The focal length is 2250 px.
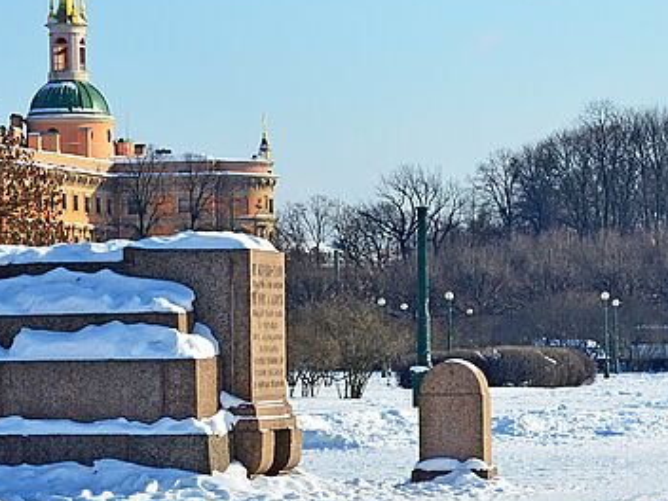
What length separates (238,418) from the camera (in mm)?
20790

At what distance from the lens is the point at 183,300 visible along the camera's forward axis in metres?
20.8

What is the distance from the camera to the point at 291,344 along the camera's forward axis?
5058 cm

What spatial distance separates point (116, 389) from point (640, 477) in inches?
209

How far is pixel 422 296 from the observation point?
42.3 m

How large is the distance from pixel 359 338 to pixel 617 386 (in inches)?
508

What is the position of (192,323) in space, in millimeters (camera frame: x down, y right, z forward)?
(685, -1323, 21068)

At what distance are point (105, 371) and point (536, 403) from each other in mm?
25071

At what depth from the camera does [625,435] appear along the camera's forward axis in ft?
102

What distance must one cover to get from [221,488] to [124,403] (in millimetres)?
1789

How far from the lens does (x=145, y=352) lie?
20.3 meters

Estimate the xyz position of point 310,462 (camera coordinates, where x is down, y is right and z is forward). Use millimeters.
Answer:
(2379, -267, 25250)

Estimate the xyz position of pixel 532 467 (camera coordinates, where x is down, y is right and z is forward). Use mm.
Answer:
(2330, 2126, 24077)

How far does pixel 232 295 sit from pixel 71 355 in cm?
166

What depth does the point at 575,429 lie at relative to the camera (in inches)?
1257

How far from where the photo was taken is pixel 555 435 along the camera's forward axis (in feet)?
101

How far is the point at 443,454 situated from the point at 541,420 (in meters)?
12.1

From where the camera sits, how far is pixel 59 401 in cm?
2050
